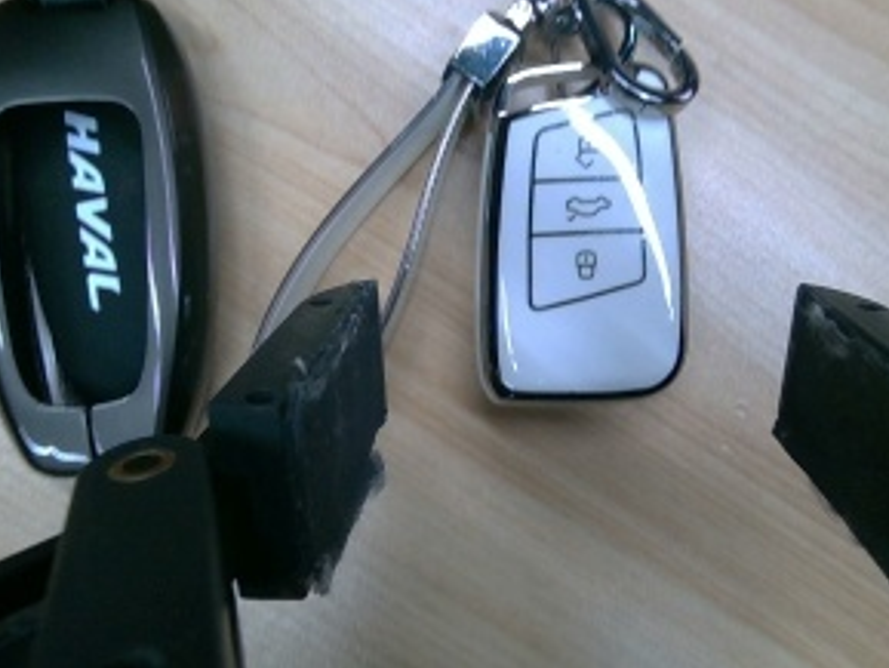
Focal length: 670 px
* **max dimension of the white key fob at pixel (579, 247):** 5.7 cm
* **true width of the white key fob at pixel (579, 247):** 3.8 cm
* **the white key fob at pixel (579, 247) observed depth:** 12.6 cm
